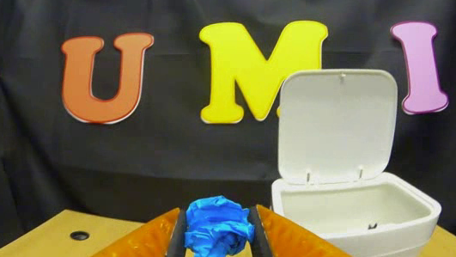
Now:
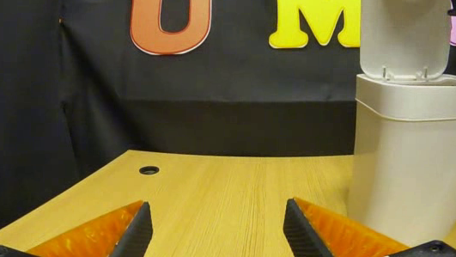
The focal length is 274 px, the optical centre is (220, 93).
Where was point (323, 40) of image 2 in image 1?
[260, 115]
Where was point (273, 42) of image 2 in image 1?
[205, 116]
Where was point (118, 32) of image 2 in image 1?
[51, 93]
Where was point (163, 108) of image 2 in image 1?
[93, 177]
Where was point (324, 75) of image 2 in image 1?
[260, 152]
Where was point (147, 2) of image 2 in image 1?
[79, 63]
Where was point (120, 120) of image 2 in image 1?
[56, 181]
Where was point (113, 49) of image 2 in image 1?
[47, 111]
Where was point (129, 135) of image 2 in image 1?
[65, 195]
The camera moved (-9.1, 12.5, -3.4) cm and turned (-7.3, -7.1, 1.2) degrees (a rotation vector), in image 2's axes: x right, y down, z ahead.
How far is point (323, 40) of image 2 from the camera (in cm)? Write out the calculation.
Same point in image 1: (260, 115)
Lens distortion: too large to triangulate
Depth ≈ 67.1 cm
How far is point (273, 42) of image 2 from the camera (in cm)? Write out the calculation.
Same point in image 1: (205, 116)
Lens distortion: too large to triangulate
Depth ≈ 69.7 cm
